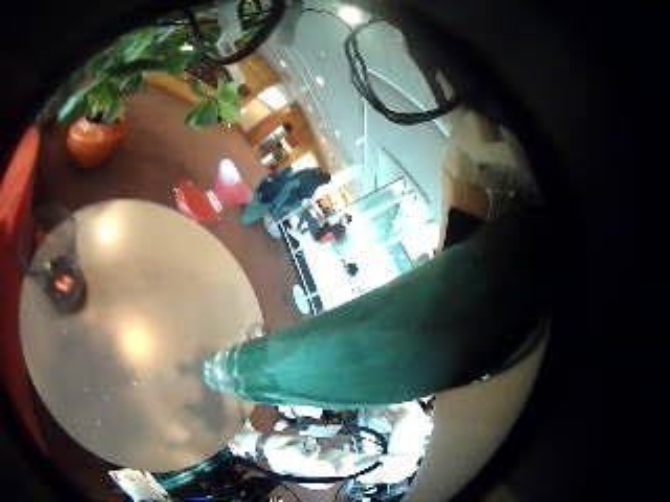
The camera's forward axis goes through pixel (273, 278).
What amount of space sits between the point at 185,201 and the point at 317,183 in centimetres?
192.0

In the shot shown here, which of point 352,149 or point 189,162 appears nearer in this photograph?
point 189,162

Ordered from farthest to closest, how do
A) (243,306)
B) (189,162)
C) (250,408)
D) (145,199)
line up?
(189,162)
(145,199)
(243,306)
(250,408)

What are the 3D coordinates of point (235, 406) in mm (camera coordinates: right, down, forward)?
(-129, 443, 433)

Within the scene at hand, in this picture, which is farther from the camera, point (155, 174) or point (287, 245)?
point (287, 245)

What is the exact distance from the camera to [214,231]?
6.176 ft

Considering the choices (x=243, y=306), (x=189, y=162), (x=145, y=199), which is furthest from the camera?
(x=189, y=162)

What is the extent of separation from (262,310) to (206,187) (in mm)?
1948

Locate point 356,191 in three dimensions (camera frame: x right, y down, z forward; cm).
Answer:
(294.7, -306.8, 466.5)

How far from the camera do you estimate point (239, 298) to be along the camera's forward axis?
26.53 inches

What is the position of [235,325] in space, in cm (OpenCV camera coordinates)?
(-14.9, 18.7, 59.9)

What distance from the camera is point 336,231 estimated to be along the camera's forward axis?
243.6cm

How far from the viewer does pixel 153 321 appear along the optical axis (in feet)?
1.207

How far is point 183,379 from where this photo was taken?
0.359 m

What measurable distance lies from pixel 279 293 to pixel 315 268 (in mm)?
1246

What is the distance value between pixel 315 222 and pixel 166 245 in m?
2.664

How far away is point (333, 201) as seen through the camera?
5486 mm

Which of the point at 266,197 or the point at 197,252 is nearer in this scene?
the point at 197,252

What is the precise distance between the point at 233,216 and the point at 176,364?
2.351 meters

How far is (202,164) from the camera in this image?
6.856ft

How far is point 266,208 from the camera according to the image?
2.245 meters

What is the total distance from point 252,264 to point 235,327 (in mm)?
1695

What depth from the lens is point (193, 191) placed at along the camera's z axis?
115.7 centimetres
